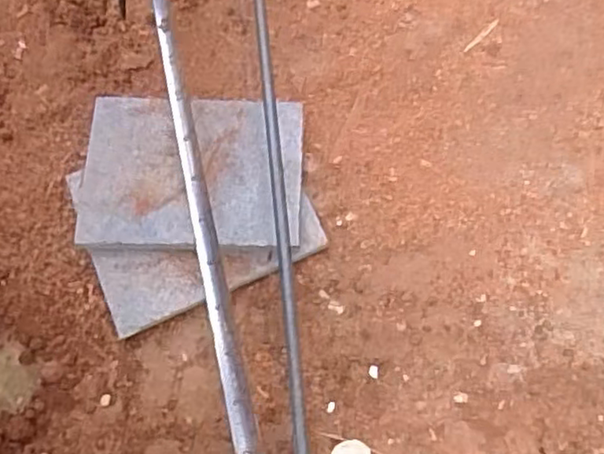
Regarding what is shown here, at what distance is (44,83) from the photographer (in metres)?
0.490

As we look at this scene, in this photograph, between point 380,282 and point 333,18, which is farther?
point 333,18

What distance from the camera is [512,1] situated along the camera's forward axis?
481mm

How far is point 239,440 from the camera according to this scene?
0.334 metres

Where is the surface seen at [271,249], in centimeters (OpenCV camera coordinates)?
(-2.0, 1.5, 44.0)

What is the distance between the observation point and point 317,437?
0.418m

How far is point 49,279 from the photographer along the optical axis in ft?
1.511

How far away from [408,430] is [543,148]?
22.4 centimetres

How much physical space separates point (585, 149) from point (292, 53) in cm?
23.8

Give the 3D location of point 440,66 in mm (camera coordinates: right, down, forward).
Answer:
(109, -126, 481)

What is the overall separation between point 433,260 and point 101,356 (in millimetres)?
237

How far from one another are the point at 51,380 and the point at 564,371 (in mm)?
344

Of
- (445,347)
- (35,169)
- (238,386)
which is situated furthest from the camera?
(35,169)

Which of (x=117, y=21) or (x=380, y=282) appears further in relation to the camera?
(x=117, y=21)

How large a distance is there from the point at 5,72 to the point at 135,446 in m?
0.293

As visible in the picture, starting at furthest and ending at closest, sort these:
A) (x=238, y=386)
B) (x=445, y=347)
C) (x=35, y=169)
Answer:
(x=35, y=169), (x=445, y=347), (x=238, y=386)

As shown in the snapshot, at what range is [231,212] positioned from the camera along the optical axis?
0.442 metres

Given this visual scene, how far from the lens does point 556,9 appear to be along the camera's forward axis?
477 mm

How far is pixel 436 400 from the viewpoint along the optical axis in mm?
417

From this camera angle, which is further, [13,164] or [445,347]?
[13,164]

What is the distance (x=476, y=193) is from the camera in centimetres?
45.4

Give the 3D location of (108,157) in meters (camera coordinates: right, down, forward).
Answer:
(-0.137, -0.050, 0.452)

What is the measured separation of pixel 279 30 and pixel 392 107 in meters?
0.114
